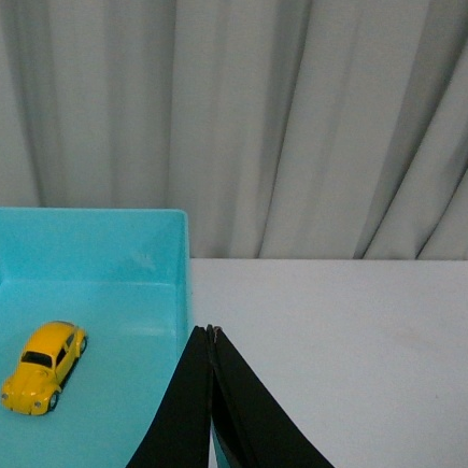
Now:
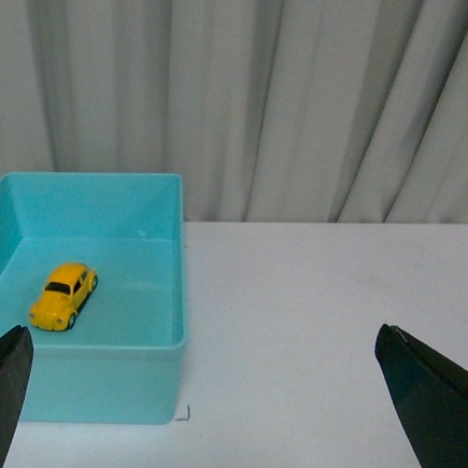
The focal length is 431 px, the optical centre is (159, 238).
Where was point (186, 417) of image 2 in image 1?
hidden
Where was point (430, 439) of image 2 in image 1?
on the gripper
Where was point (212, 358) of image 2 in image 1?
hidden
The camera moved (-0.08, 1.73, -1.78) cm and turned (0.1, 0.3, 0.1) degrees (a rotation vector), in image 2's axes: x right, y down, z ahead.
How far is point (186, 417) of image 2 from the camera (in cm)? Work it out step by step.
Match in image 1: hidden, so can't triangulate
Estimated depth ≈ 36.8 cm
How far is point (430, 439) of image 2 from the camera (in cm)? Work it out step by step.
Match in image 1: it moves with the camera, so can't triangulate
Estimated depth ≈ 8.4 cm
